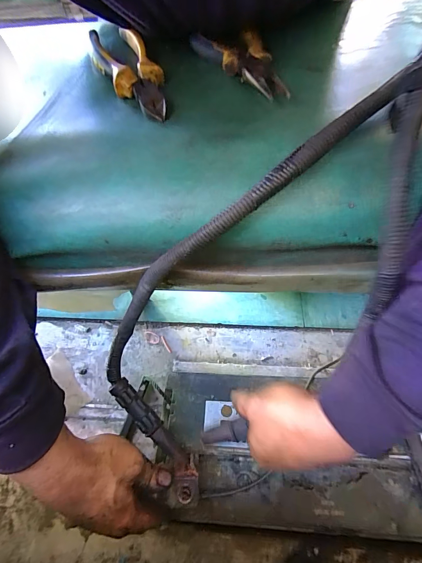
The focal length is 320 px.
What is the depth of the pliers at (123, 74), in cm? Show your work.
Edge pixels: (95, 30), (156, 120)
Actual size across the line of sight ≈ 10.1 cm
Apparent size = √((156 - 95)² + (120 - 30)²) = 109 px
Depth = focal length × actual size / apparent size = 320 × 10.1 / 109 = 29.7 cm
